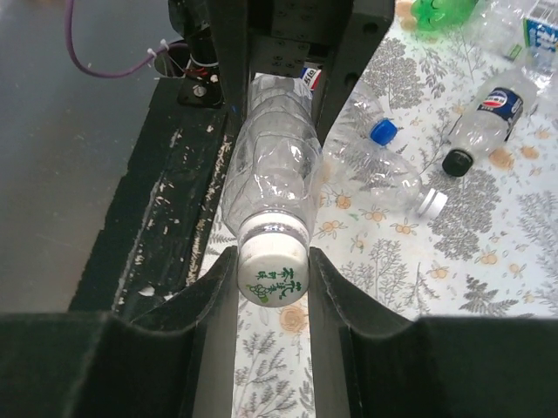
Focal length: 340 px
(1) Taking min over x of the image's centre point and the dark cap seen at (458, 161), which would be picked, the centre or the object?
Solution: The centre.
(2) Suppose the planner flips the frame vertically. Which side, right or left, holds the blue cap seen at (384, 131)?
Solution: Right.
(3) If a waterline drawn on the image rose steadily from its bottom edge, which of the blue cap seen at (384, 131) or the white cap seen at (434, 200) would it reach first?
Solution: The white cap.
